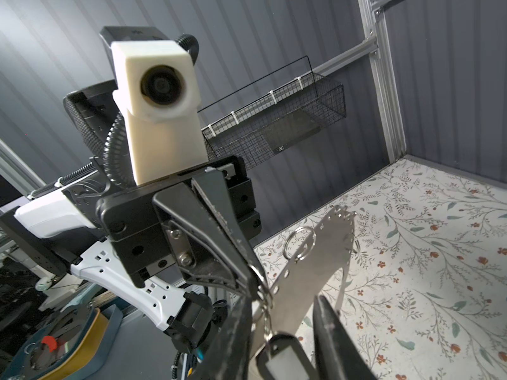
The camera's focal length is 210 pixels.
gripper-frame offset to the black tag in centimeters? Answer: right 0.1 cm; down 2.3 cm; back 0.9 cm
